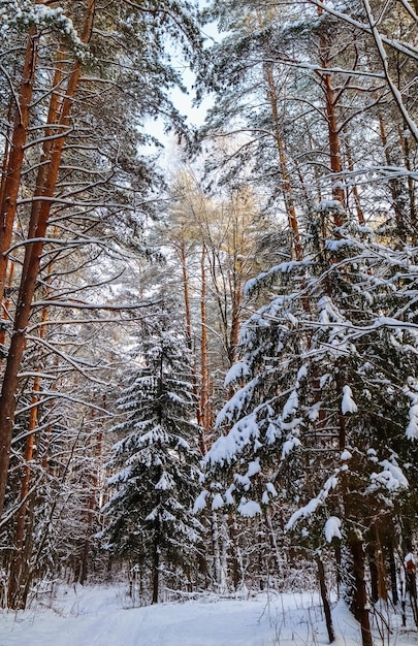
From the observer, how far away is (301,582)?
34.6 feet

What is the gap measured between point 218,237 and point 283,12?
3946 mm

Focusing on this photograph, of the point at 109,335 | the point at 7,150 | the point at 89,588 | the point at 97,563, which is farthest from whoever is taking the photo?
the point at 97,563

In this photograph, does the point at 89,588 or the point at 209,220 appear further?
the point at 89,588

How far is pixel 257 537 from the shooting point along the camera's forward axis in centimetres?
1305

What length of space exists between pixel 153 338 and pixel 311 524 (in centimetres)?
870

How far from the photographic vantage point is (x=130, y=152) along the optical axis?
246 inches

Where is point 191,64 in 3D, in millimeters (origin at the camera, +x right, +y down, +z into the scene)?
(-231, -3397, 5418)

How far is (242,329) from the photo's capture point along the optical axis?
4.45 metres

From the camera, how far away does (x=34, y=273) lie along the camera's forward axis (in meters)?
5.14

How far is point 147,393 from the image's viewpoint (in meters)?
11.2

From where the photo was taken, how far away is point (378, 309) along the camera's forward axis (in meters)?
4.07

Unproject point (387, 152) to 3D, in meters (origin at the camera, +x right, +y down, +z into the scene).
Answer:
(3.27, -3.13, 7.56)

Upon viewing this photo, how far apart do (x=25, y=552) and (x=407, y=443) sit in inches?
233

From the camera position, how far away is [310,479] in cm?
379

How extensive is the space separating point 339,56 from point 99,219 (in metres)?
4.56

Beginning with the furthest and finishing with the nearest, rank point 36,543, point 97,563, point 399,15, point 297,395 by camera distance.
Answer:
point 97,563
point 36,543
point 399,15
point 297,395

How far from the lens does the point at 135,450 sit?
35.1 ft

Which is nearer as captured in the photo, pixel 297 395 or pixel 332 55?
pixel 297 395

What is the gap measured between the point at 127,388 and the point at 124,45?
775 cm

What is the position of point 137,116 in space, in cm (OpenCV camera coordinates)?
(-110, -319, 635)

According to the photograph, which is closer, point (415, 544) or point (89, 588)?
point (415, 544)

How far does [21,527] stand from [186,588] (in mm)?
5314
